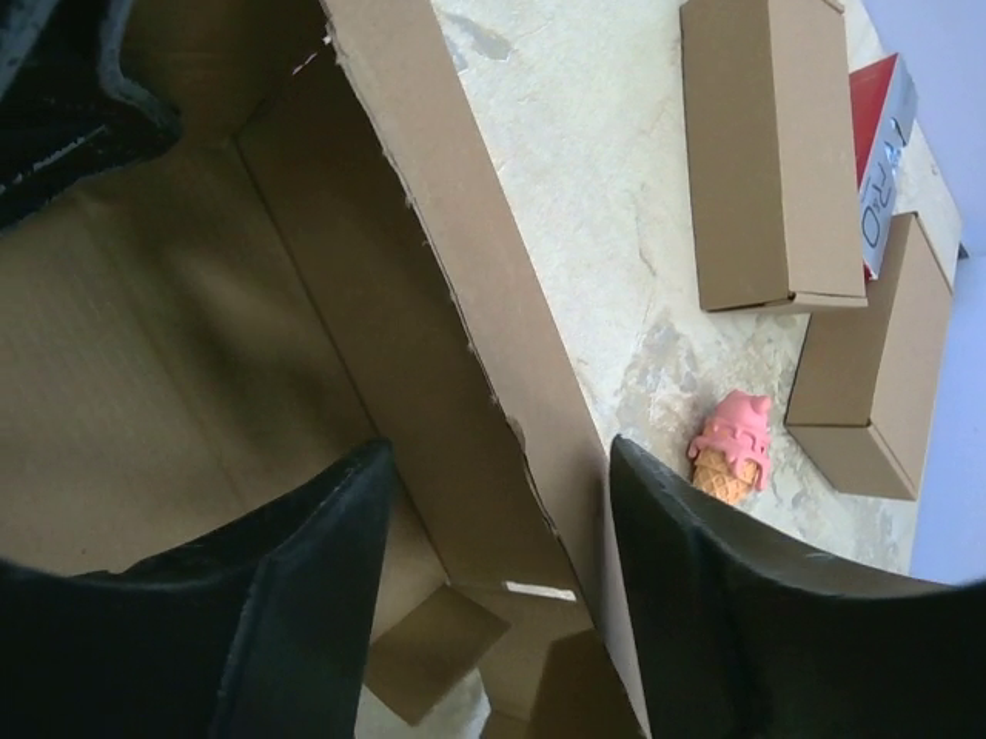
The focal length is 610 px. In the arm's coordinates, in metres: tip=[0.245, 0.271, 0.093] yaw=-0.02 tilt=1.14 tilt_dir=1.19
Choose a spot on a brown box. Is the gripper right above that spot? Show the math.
Brown box: at (248, 304)
Where the gripper would land: (499, 451)
Error right in the image ≈ -0.043 m
Error up in the image ≈ 0.047 m
Image right, in the arm's axes = (cos(yaw), sin(yaw)) = (cos(-0.02), sin(-0.02)) = (1.000, -0.020)
Image up, in the arm's axes = (-sin(yaw), cos(yaw)) = (0.020, 1.000)
Move = error right × image right + error up × image up = -0.043 × (1.000, -0.020) + 0.047 × (0.020, 1.000) = (-0.042, 0.048) m
Goal = tip + move = (0.245, 0.271) + (-0.042, 0.048) = (0.203, 0.319) m
Distance to move = √((-0.042)² + 0.048²) = 0.064 m
Lined up (within 0.02 m)? 0.064 ≥ 0.02, so no
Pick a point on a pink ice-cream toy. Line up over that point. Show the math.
Pink ice-cream toy: at (731, 450)
Where the gripper would land: (499, 451)
Error right in the image ≈ 0.186 m
Error up in the image ≈ 0.004 m
Image right, in the arm's axes = (cos(yaw), sin(yaw)) = (cos(-0.02), sin(-0.02)) = (1.000, -0.020)
Image up, in the arm's axes = (-sin(yaw), cos(yaw)) = (0.020, 1.000)
Move = error right × image right + error up × image up = 0.186 × (1.000, -0.020) + 0.004 × (0.020, 1.000) = (0.186, 0.000) m
Goal = tip + move = (0.245, 0.271) + (0.186, 0.000) = (0.431, 0.271) m
Distance to move = √(0.186² + 0.000²) = 0.186 m
Lined up to begin with (within 0.02 m)? 0.186 ≥ 0.02, so no
